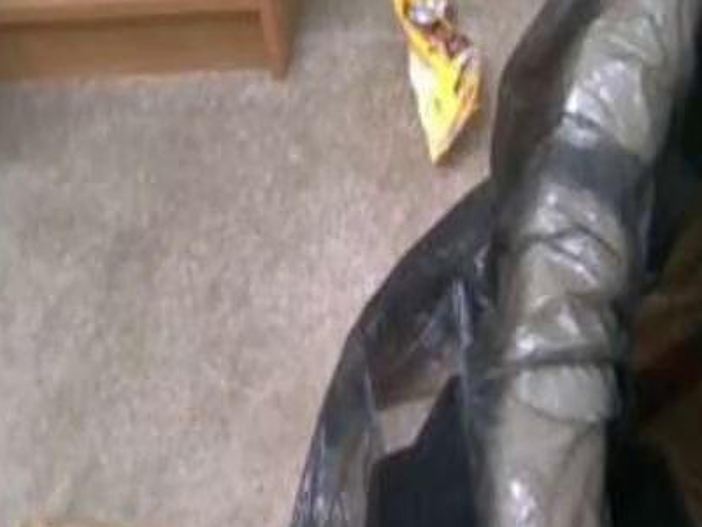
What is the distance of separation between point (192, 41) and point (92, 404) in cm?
30.5

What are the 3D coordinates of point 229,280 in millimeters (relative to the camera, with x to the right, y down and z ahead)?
(-99, 12, 734)

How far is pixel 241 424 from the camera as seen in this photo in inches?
25.65

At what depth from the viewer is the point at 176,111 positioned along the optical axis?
0.85 m

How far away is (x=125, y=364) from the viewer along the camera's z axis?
0.70m

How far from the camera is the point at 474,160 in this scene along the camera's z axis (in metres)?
0.77

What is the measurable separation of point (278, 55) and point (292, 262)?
18.2cm

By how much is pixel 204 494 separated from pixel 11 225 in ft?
1.03

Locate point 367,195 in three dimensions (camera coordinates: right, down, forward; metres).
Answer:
(0.017, -0.043, 0.755)

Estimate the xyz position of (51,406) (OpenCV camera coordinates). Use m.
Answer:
(-0.233, 0.086, 0.692)

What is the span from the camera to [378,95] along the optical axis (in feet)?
2.71

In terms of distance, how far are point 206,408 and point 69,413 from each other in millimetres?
110

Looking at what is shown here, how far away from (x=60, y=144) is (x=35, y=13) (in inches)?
3.74

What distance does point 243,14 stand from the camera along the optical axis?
84.3cm

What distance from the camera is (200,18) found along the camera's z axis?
33.56 inches

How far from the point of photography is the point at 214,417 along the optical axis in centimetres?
66.2

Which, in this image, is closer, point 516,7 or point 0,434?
point 0,434

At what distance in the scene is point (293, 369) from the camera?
26.44 inches

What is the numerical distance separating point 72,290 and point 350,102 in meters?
0.28
